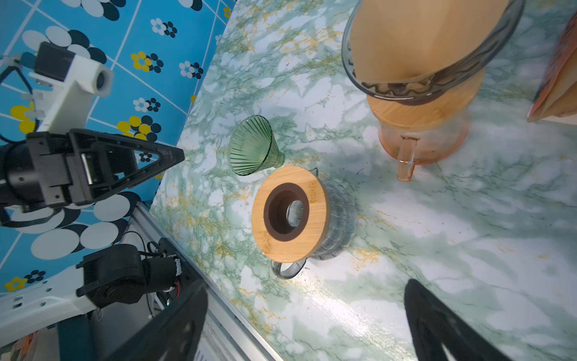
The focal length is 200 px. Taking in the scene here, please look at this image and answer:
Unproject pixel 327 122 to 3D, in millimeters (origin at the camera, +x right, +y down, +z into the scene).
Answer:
(39, -88, 355)

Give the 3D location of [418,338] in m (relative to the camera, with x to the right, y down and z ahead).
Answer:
(0.046, 0.062, 0.082)

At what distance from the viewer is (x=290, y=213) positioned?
0.248 m

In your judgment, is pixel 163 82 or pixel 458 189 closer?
pixel 458 189

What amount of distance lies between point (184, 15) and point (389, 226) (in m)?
0.775

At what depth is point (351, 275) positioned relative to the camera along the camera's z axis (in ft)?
0.905

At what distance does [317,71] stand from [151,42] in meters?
0.506

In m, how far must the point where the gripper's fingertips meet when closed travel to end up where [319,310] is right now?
0.231

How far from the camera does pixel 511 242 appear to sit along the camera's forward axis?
20.8 centimetres

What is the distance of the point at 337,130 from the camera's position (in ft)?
1.118

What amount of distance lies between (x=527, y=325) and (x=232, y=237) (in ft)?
1.355

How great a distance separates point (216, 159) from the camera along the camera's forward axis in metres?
0.488

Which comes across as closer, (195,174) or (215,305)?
(215,305)

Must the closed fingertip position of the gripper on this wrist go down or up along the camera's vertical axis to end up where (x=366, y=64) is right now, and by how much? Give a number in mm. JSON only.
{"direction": "up", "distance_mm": 129}

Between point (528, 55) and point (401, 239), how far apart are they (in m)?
0.255

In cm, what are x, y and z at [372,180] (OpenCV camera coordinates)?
(9.7, 0.7, 29.2)

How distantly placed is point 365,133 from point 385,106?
0.112 m

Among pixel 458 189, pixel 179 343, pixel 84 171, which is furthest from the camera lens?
pixel 458 189

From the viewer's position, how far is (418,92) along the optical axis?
13.5 cm

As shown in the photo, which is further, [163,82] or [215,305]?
[163,82]

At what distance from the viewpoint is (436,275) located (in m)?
0.232

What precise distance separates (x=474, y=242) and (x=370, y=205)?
0.117 metres

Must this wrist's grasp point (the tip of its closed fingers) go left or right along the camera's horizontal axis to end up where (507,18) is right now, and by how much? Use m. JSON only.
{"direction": "right", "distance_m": 0.115}

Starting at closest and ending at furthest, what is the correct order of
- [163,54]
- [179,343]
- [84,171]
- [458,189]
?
[179,343]
[84,171]
[458,189]
[163,54]

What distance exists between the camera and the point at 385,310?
247mm

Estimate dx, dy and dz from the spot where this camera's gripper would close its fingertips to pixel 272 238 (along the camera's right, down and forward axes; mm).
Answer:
(-35, 15, 128)

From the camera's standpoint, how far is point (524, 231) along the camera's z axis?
0.205 metres
